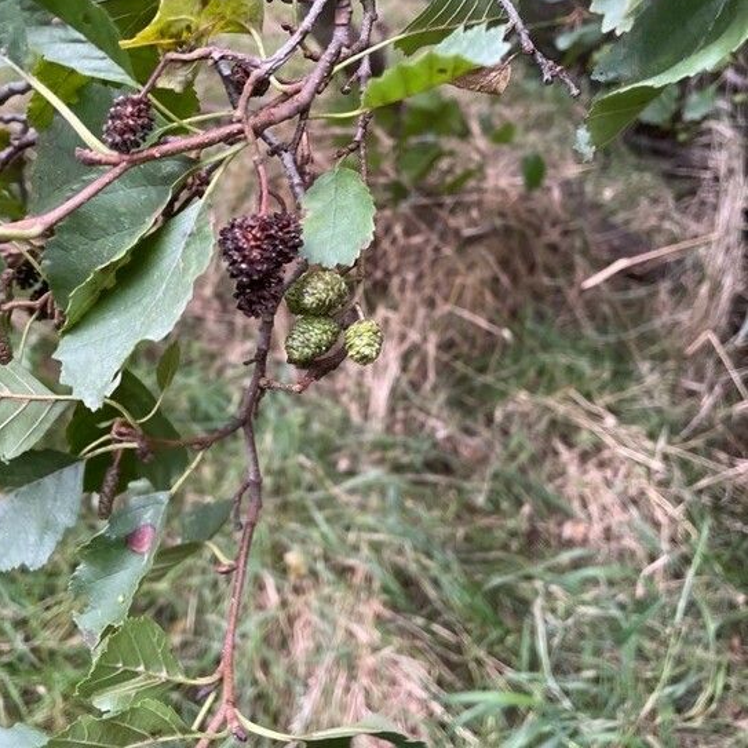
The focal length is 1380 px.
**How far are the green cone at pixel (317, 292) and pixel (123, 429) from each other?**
8.5 centimeters

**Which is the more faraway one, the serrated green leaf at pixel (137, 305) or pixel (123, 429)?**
pixel (123, 429)

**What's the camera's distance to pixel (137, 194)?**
35.5 centimeters

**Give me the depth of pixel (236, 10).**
36.5 centimeters

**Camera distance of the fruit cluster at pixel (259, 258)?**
34.8 centimeters

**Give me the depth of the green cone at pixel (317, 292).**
36.5 centimeters

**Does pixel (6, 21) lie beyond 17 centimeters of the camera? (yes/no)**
yes

